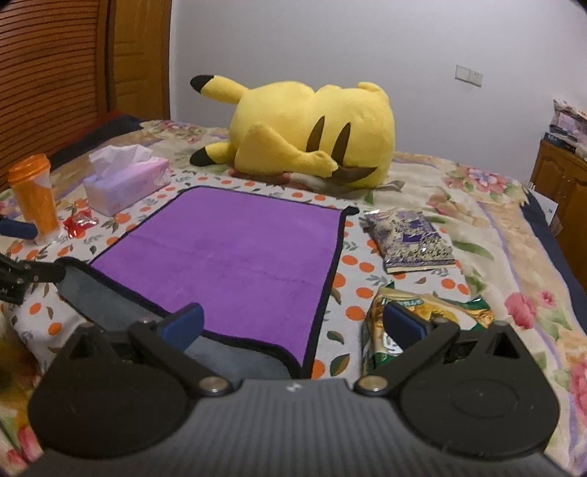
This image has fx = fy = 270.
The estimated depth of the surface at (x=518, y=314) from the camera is 29.1 centimetres.
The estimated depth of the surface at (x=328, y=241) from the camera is 37.4 centimetres.
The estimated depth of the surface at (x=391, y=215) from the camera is 38.7 centimetres.
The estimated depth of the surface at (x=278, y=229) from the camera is 39.2 centimetres.
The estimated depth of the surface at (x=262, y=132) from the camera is 47.9 centimetres.
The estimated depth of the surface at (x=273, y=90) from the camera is 55.0 centimetres.
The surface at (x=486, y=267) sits 37.5 centimetres from the camera.
